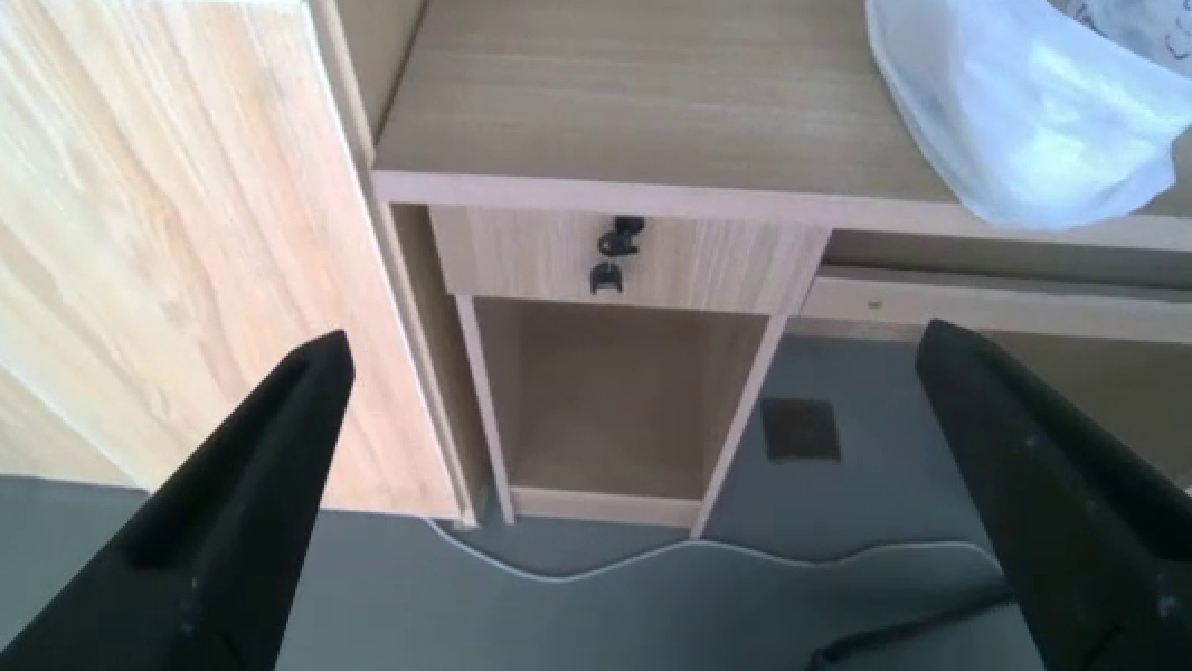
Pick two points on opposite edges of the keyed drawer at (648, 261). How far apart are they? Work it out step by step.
Real span ≈ 28.4 cm
Opposite edges: (439, 251), (810, 270)
Span in pixels = √((810 − 439)² + (270 − 251)²) = 371 px
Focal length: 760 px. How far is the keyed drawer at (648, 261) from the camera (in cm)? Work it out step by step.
Depth = focal length × real span / span in pixels = 760 × 28.4 / 371 = 58.2 cm
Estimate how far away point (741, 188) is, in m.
0.49
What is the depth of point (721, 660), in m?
1.02
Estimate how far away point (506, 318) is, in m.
0.87
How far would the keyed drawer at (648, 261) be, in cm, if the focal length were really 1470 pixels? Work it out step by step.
Depth = focal length × real span / span in pixels = 1470 × 28.4 / 371 = 112.5 cm
